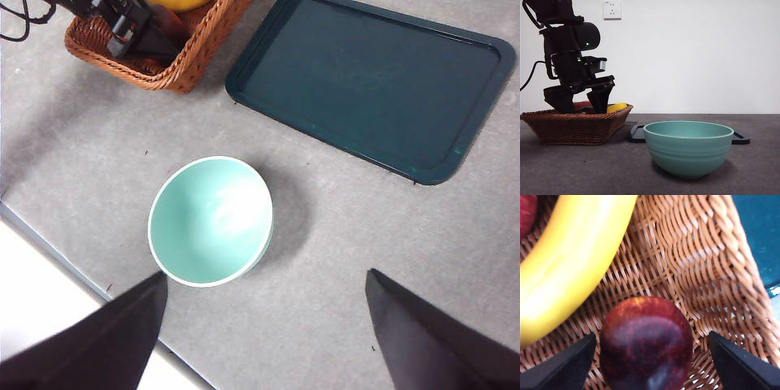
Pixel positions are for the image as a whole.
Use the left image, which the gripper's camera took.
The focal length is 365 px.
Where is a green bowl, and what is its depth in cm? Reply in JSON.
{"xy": [212, 222], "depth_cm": 38.7}
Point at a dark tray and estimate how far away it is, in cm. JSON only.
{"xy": [374, 81], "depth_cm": 38.0}
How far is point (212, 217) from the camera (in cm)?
38.9
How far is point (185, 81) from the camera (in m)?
0.425
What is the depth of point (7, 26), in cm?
60.6
